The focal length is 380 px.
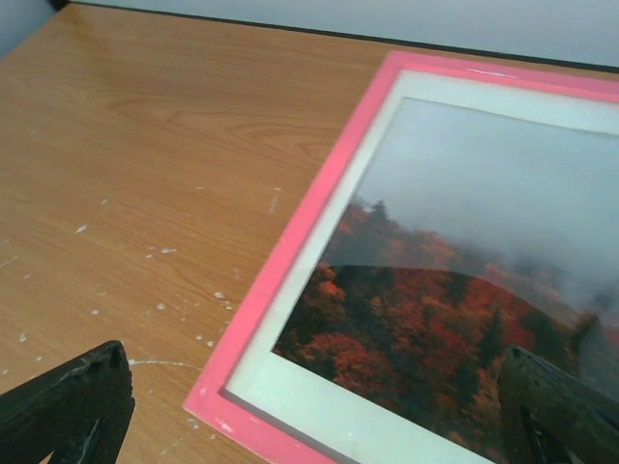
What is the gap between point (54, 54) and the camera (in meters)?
0.63

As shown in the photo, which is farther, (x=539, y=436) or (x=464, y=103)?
(x=464, y=103)

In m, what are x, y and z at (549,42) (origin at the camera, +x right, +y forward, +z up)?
(0.278, 0.433, 0.218)

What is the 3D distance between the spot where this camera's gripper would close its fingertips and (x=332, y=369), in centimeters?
20.4

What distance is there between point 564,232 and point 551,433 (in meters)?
0.29

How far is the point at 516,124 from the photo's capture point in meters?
0.38

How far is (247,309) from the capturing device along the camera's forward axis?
1.032ft

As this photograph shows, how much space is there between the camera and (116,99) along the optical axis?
0.53 metres

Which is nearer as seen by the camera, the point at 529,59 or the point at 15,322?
the point at 15,322

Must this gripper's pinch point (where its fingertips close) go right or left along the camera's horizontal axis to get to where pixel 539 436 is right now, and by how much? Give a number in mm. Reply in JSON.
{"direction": "right", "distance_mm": 48}

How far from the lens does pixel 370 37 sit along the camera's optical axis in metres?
0.52

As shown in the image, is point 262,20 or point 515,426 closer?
point 515,426

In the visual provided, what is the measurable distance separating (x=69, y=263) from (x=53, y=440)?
1.263 ft

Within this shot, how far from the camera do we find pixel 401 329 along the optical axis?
292 millimetres

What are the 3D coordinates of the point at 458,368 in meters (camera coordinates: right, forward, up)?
(0.108, 0.270, -0.100)

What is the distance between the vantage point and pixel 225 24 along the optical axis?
1.906 ft

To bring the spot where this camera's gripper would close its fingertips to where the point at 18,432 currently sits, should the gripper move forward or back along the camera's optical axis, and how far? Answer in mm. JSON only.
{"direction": "back", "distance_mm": 35}

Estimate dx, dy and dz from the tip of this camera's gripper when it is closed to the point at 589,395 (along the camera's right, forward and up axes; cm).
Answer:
(4.8, -2.9, 0.3)

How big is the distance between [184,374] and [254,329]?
0.234 feet

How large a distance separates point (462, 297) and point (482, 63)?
11.03 inches

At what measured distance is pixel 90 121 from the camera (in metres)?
0.52

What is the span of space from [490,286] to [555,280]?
49 mm

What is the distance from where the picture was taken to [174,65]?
548mm

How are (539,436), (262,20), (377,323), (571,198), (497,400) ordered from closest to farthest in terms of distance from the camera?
(539,436) < (497,400) < (377,323) < (571,198) < (262,20)

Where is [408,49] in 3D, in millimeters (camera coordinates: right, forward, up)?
(126, 478, 229)

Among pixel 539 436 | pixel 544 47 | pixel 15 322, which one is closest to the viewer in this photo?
pixel 539 436
